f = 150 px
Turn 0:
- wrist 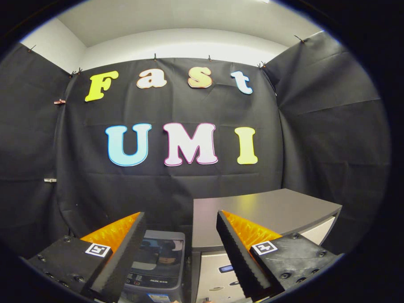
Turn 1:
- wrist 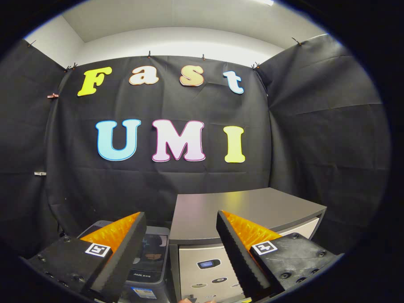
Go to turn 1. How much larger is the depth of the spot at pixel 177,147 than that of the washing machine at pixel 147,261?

about 52.1 cm

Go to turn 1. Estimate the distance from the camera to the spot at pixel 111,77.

about 78.7 cm

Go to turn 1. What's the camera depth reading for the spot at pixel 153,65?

about 87.9 cm

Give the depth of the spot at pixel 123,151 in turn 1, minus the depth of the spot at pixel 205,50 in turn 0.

-24.0 cm

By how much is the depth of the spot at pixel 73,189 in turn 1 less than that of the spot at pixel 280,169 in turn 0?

28.9 cm

